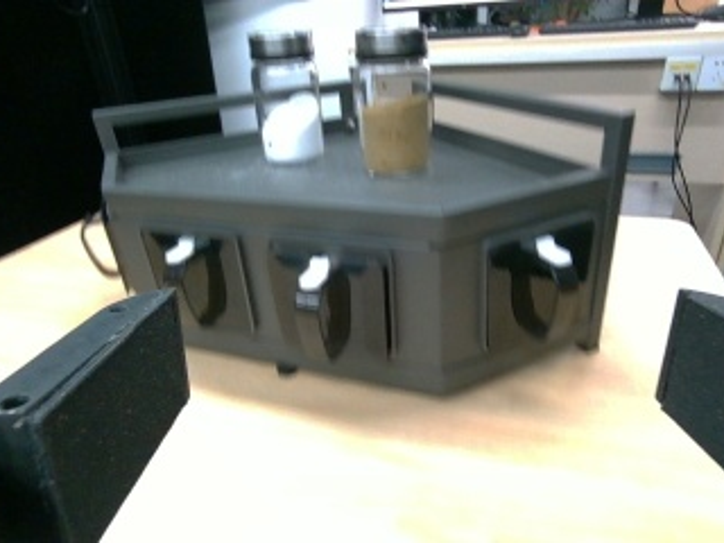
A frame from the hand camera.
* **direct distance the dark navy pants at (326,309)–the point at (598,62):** no dark navy pants in view
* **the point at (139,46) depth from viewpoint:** 1.326 metres
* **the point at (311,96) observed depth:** 0.462 metres
